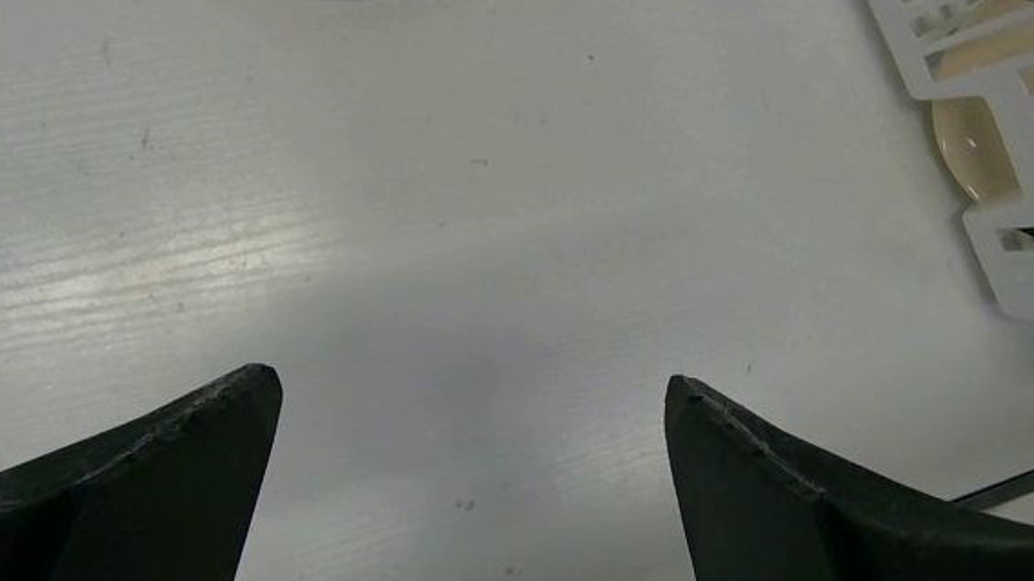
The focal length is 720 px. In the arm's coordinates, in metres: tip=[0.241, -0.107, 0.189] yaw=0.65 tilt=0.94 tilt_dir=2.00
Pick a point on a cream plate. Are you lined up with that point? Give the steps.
Cream plate: at (978, 138)
Going straight down, the gripper lands at: (371, 354)
Error right in the image: about 0.313 m
Error up in the image: about 0.114 m
Image right, in the arm's axes = (cos(yaw), sin(yaw)) = (cos(0.65), sin(0.65)) = (0.796, 0.605)
Image up, in the arm's axes = (-sin(yaw), cos(yaw)) = (-0.605, 0.796)
Move = error right * image right + error up * image up = 0.313 * (0.796, 0.605) + 0.114 * (-0.605, 0.796) = (0.180, 0.280) m
Target = tip + move = (0.241, -0.107) + (0.180, 0.280) = (0.421, 0.173) m
Distance to move = sqrt(0.180^2 + 0.280^2) = 0.333 m
Lined up (within 0.02 m)? 0.333 >= 0.02, so no
